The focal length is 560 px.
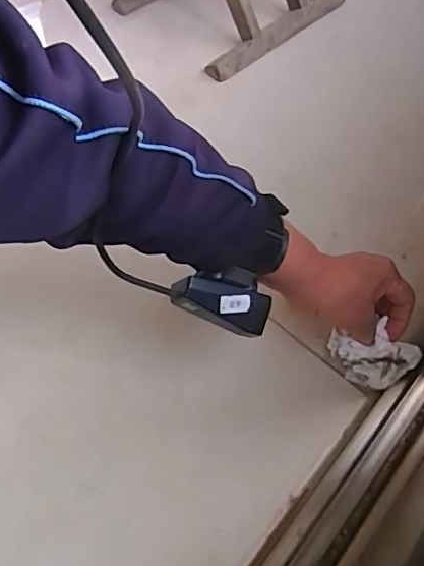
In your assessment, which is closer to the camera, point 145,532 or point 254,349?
point 145,532

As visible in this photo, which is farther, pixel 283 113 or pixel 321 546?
pixel 283 113

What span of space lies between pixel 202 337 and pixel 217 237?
0.192 meters

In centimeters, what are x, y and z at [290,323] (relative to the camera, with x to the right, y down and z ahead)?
(7.5, 3.7, 54.9)

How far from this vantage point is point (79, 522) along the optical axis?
0.462 metres

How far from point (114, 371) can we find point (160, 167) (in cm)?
24.9

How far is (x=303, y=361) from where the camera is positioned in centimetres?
53.8

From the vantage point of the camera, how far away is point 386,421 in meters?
0.516

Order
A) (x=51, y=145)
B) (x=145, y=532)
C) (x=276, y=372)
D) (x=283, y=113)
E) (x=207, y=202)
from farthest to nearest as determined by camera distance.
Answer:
(x=283, y=113) > (x=276, y=372) > (x=145, y=532) > (x=207, y=202) > (x=51, y=145)

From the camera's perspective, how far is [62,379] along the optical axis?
1.673 ft

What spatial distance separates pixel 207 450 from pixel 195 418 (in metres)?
0.028

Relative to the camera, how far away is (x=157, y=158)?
0.318 m

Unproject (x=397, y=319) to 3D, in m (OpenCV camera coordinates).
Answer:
(0.161, 0.030, 0.502)

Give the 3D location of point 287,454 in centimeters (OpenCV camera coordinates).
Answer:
(6.3, 14.2, 49.8)

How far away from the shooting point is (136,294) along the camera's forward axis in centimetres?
55.3

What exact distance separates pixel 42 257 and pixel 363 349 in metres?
0.318

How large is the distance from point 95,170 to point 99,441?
279 millimetres

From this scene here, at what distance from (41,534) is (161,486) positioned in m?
0.096

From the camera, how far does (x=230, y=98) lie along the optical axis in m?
0.723

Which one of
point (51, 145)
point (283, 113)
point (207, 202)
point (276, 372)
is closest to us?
point (51, 145)

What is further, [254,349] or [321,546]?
[254,349]

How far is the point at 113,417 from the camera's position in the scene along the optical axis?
499 mm

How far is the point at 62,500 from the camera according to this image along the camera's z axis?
18.42 inches
